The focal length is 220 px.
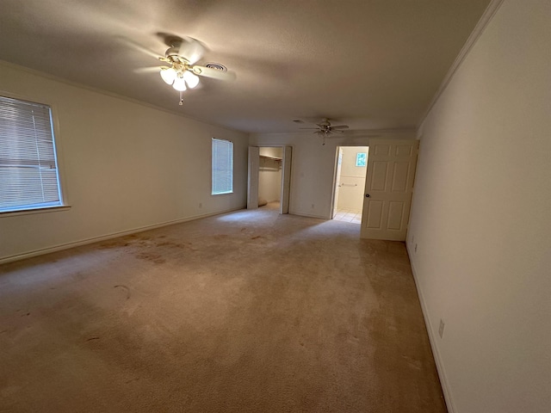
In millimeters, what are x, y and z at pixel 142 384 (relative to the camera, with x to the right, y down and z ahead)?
(-817, 1092, 1380)

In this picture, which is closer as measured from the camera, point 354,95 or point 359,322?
point 359,322

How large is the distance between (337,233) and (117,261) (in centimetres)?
396

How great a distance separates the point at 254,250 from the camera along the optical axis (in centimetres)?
363

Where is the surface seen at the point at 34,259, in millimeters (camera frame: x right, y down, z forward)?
(-3173, 698, 2963)

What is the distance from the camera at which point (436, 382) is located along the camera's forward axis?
1478mm

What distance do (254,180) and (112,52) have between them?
4865 millimetres

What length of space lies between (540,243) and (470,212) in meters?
0.70

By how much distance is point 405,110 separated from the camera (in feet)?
12.1

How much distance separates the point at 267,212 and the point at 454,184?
210 inches

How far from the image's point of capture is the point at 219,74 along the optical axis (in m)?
2.58

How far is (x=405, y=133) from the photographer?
17.3 ft

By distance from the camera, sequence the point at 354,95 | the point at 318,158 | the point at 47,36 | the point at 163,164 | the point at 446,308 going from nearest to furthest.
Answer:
the point at 446,308 → the point at 47,36 → the point at 354,95 → the point at 163,164 → the point at 318,158

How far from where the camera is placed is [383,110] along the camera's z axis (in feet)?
12.3

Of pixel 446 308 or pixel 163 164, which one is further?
pixel 163 164

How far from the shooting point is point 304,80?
2668 mm

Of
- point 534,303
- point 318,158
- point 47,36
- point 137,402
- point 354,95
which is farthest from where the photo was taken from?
point 318,158

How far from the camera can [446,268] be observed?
169cm

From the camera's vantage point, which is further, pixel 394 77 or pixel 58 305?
pixel 394 77

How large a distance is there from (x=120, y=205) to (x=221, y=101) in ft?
8.25

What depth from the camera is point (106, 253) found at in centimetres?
328

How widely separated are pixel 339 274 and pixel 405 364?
4.54 ft

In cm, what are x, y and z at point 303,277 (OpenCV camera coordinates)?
(35, 89, 283)
